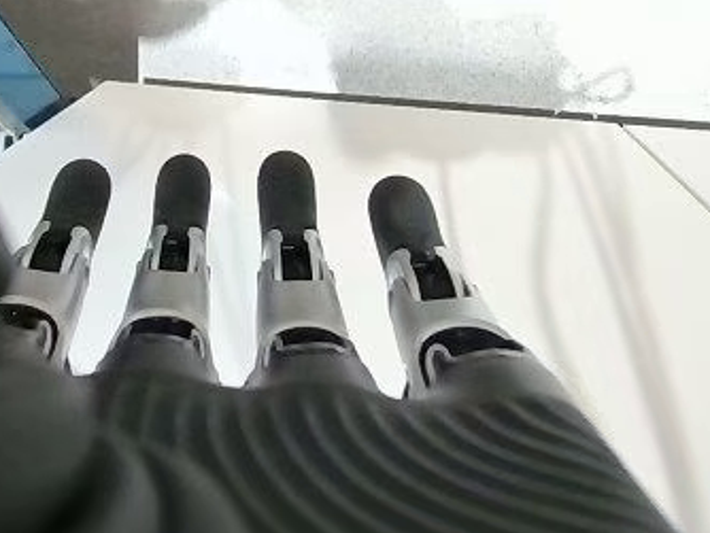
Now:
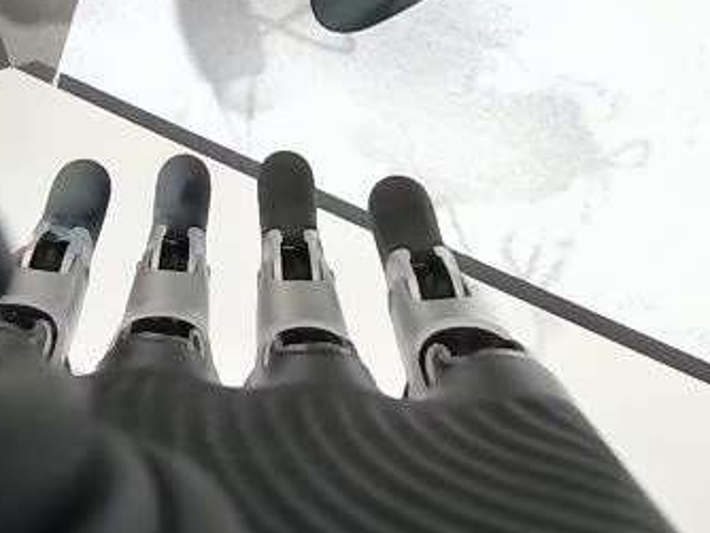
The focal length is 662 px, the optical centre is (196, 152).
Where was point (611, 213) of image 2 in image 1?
out of view
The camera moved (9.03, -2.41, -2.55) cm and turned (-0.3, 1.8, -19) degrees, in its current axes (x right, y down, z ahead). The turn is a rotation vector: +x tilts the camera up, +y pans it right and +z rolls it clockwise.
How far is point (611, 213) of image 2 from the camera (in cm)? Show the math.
Same point in image 1: out of view, so can't triangulate
Depth ≈ 54.0 cm
